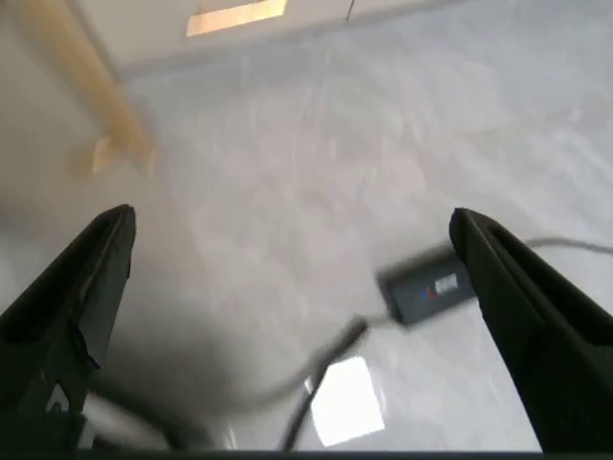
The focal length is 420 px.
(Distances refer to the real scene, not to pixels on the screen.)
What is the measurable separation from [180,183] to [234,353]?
1.091ft

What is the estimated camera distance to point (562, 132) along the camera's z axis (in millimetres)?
913

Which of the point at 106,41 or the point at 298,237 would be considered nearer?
the point at 106,41

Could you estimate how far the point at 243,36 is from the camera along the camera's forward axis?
2.247 feet

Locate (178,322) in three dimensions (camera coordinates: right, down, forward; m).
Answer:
(-0.235, 0.169, 0.741)

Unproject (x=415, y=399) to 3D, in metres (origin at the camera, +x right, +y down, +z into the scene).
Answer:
(0.195, 0.306, 0.774)

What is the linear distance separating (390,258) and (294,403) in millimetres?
318

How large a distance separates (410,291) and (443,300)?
0.06 m

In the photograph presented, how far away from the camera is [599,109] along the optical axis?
934 millimetres

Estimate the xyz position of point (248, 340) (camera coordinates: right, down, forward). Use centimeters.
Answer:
(-10.7, 20.1, 75.2)

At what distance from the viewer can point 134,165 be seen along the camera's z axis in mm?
770

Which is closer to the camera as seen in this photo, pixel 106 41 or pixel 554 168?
pixel 106 41

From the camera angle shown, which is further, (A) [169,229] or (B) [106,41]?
(A) [169,229]

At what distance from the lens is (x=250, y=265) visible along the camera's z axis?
2.534ft

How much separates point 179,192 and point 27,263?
308 mm

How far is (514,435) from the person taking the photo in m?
0.78

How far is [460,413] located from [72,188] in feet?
2.72

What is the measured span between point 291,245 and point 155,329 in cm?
29.3

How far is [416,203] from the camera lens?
2.745 ft

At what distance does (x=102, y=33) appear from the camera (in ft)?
1.85

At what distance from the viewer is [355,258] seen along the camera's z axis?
0.80 meters
